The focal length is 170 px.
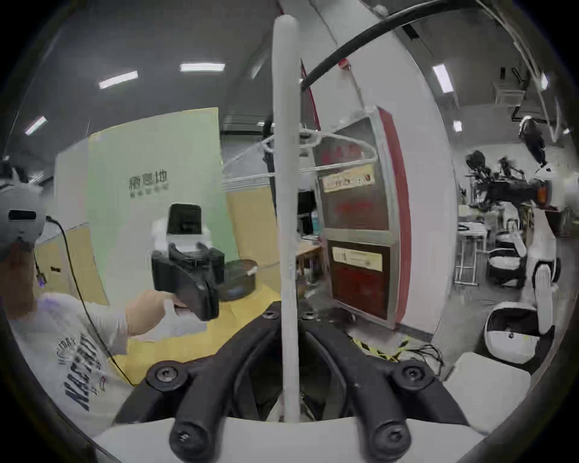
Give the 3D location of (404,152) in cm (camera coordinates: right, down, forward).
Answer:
(75.9, -52.6, 88.4)

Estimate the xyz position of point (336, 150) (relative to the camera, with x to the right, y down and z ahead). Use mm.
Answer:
(337, -587, 1116)

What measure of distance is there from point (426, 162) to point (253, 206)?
127.3 cm

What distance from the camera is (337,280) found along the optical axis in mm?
1400

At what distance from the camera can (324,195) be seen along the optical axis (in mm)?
1319

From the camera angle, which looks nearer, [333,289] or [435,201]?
[435,201]

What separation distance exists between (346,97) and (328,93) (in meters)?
0.240

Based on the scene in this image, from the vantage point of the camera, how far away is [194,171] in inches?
41.86

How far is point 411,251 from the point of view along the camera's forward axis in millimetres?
1007

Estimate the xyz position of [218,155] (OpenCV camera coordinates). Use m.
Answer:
(-0.537, -0.581, 1.144)

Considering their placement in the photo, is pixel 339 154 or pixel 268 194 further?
pixel 268 194

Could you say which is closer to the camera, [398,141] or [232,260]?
[398,141]

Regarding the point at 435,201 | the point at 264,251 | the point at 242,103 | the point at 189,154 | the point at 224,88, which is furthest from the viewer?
the point at 242,103

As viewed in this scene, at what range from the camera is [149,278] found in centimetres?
90.0

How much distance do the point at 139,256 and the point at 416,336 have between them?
216.5cm

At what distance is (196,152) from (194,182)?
238 millimetres

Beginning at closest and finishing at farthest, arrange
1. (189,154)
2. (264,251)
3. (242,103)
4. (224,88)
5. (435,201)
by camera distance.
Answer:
1. (435,201)
2. (189,154)
3. (264,251)
4. (224,88)
5. (242,103)

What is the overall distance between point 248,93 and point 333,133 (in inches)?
177.15

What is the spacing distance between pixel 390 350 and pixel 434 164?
1355mm

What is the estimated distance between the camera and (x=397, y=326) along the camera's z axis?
1118 mm

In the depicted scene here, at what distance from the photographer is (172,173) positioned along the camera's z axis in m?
0.986

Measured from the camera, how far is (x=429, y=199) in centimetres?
84.1

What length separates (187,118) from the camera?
39.39 inches
